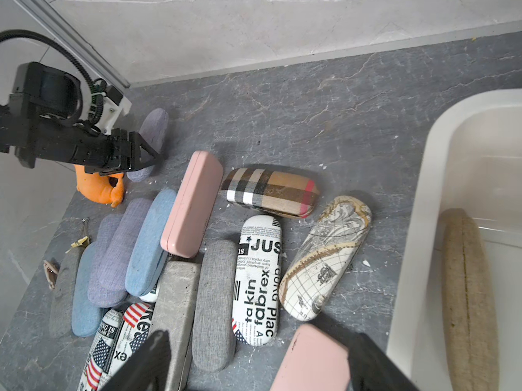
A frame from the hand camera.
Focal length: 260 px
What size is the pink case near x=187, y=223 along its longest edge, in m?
0.158 metres, roughly.
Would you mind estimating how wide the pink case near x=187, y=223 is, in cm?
Looks like 6.4 centimetres.
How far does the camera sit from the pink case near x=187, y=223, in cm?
That's 39.6 centimetres.
